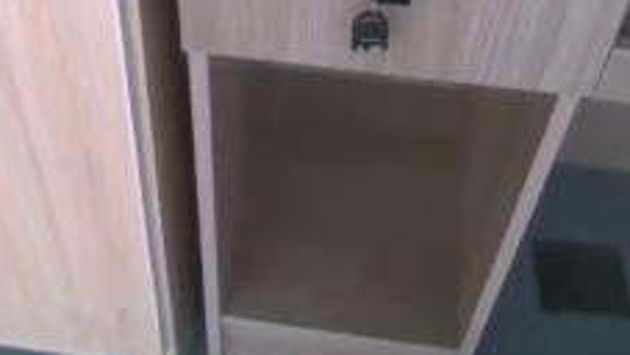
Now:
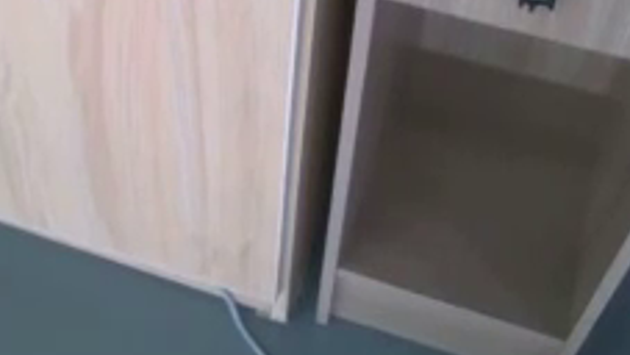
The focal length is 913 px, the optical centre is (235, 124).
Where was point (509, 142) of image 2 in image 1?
[373, 153]
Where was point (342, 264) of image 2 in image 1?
[226, 312]
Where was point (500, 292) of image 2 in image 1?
[387, 311]
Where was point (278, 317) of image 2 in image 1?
out of view
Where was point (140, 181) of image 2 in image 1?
out of view
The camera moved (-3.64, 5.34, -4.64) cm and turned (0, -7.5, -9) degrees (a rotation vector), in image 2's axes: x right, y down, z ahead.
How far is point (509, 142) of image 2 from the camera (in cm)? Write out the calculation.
Match in image 1: (373, 153)
Lens distortion: small
With the camera's turn undone = (373, 153) rotated by (0, 7.5, 9) degrees = (491, 185)
Disparity in y = 185 - 142 = 43 px
Pixels from centre = 185 - 124 = 61 px
Depth = (focal length * move down - pixels from centre * move ahead) / disparity = (913 * 5.34 - 61 * (-4.64)) / 43 = (4875.42 - (-283.04)) / 43 = 5158.46 / 43 = 120.0 cm
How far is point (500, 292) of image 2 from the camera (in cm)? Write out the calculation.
Match in image 1: (387, 311)
Lens distortion: small
With the camera's turn undone = (387, 311) rotated by (0, 7.5, 9) degrees = (480, 348)
Disparity in y = 348 - 292 = 56 px
Pixels from centre = 348 - 124 = 224 px
Depth = (focal length * move down - pixels from centre * move ahead) / disparity = (913 * 5.34 - 224 * (-4.64)) / 56 = (4875.42 - (-1039.36)) / 56 = 5914.78 / 56 = 105.6 cm
